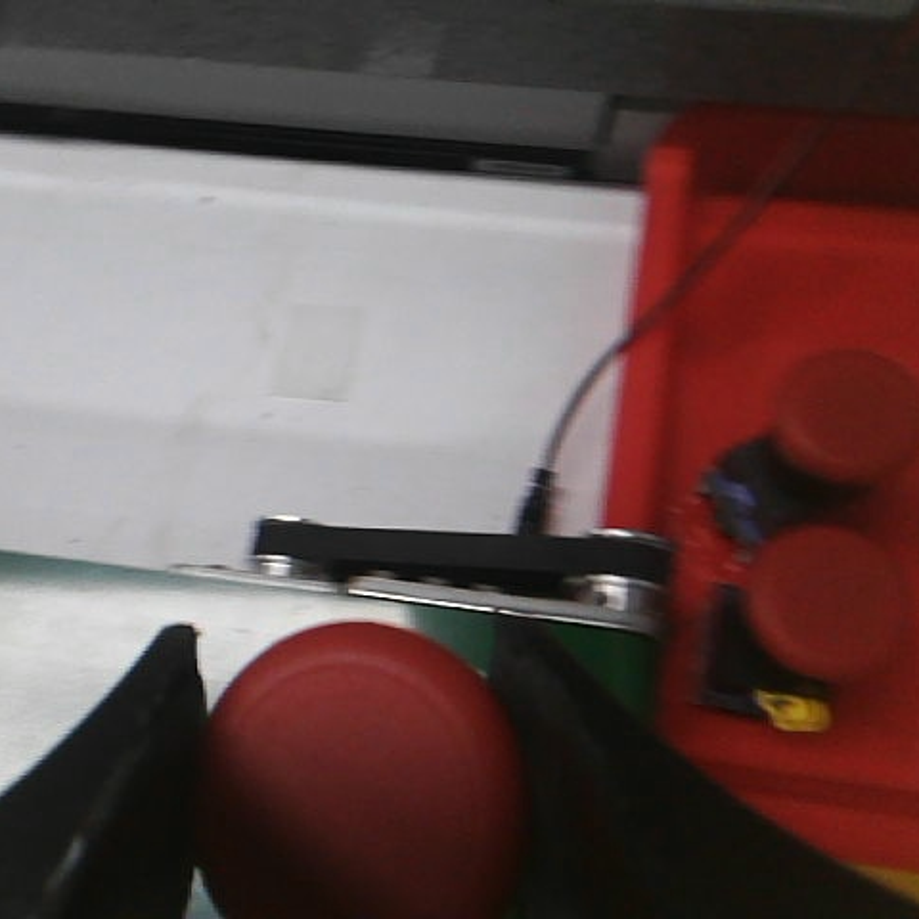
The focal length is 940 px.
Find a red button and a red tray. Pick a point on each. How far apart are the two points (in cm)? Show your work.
Red button: at (362, 780), depth ≈ 9.3 cm
Red tray: at (849, 263), depth ≈ 34.8 cm
Gap across the image ≈ 20.8 cm
Depth gap = 34.8 − 9.3 = 25.5 cm
Total distance = √(gap across the image² + depth gap²) = √(20.8² + 25.5²) = 32.9 cm
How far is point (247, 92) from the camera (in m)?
0.376
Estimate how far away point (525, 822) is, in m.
0.093
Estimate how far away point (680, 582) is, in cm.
30.2
